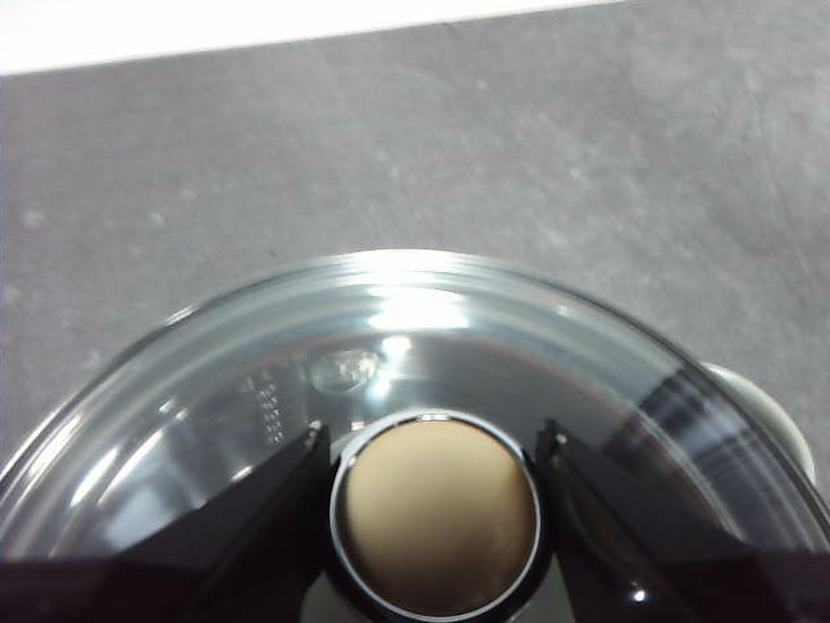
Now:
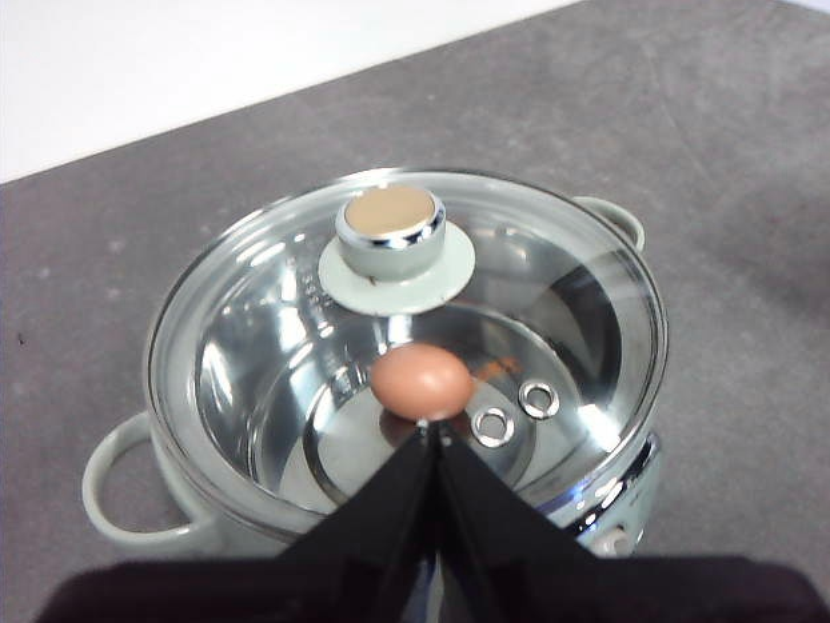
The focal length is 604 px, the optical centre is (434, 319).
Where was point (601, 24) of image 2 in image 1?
[698, 31]
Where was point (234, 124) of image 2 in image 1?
[227, 68]
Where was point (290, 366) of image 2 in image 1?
hidden
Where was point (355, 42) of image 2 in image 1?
out of view
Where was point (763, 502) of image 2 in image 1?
out of view
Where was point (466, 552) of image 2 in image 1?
on the gripper
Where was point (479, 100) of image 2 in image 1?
[540, 103]
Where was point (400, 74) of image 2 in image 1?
[448, 43]
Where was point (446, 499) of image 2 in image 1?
on the gripper
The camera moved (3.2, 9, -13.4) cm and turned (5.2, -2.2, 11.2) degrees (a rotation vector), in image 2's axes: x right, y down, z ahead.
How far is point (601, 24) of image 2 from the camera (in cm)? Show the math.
Match in image 1: (698, 31)
Lens distortion: small
With the camera's turn undone = (698, 31) rotated by (-5.2, 2.2, -11.2) degrees = (660, 46)
Shift in x = 660 - 601 = 59 px
Pixels from centre = 660 - 434 = 226 px
Depth = (focal length · move right - pixels from centre · move ahead) / shift = (604 · 3.2 - 226 · (-13.4)) / 59 = (1932.8 - (-3028.4)) / 59 = 4961.2 / 59 = 84.1 cm
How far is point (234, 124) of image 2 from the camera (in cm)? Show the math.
Match in image 1: (227, 68)
Lens distortion: small
With the camera's turn undone = (227, 68) rotated by (-5.2, 2.2, -11.2) degrees = (221, 173)
Shift in y = 173 - 124 = 49 px
Pixels from centre = 173 - 319 = -146 px
Depth = (focal length · move down - pixels from centre · move ahead) / shift = (604 · 9 - (-146) · (-13.4)) / 49 = (5436 - 1956.4) / 49 = 3479.6 / 49 = 71.0 cm
